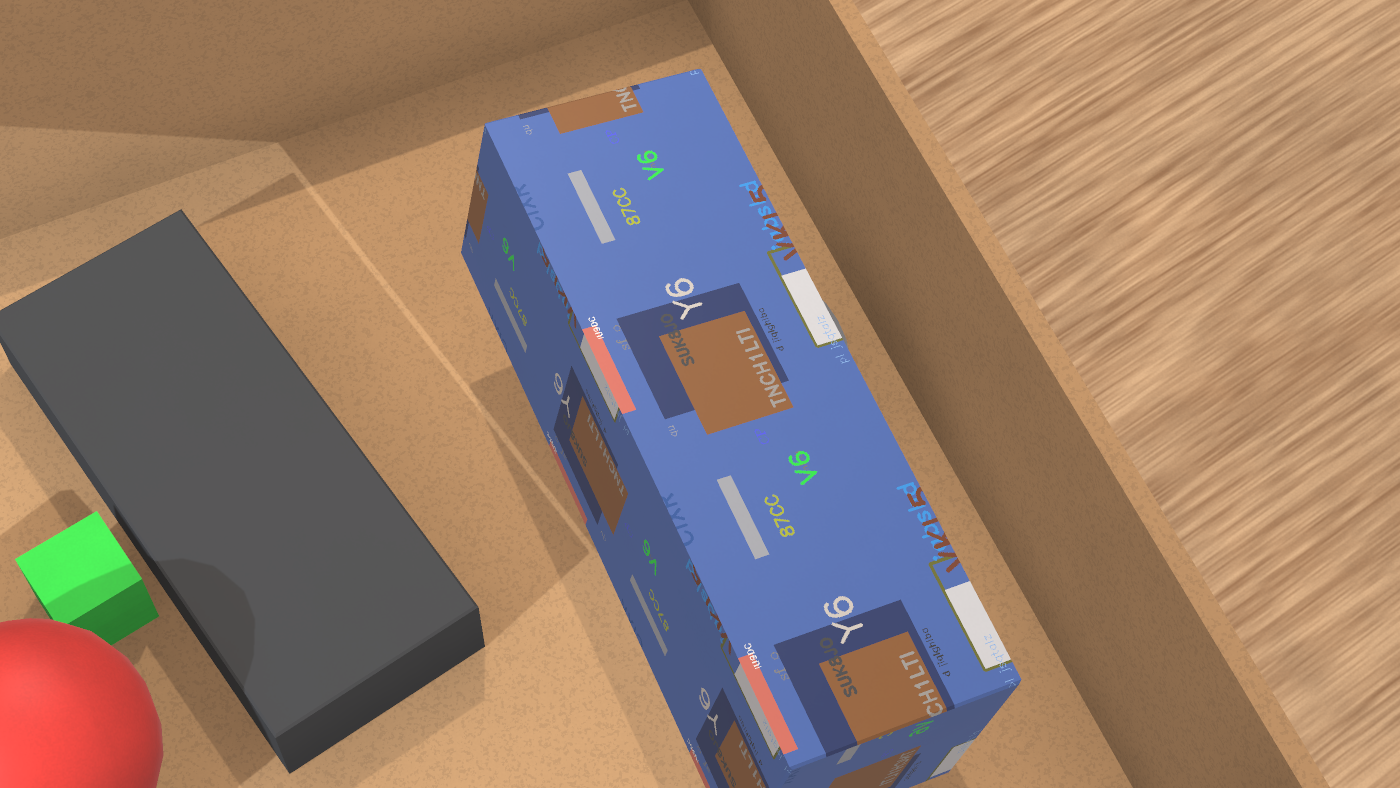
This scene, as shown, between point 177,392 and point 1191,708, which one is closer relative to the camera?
point 1191,708

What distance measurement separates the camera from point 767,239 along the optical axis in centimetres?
68.7

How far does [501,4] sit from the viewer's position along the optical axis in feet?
2.689

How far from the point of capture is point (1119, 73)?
85.5 centimetres

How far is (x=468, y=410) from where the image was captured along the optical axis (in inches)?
30.67

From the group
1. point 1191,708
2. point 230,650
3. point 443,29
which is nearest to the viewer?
point 1191,708

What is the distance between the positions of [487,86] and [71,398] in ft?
0.639

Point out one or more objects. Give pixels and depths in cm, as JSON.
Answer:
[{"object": "block", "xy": [88, 581], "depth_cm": 71.6}]

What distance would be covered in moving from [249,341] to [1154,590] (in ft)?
0.983

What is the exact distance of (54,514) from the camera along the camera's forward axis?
2.486 ft

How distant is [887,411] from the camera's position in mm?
781

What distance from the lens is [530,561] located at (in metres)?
0.753

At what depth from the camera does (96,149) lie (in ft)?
2.595

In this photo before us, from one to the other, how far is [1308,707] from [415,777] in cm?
27.9

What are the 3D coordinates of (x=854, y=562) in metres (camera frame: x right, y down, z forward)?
(0.042, 0.046, 0.640)

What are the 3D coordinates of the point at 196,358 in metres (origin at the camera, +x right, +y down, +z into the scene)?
(-0.161, -0.011, 0.750)

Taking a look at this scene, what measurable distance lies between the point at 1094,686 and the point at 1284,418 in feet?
0.426

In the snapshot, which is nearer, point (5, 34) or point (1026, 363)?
point (1026, 363)
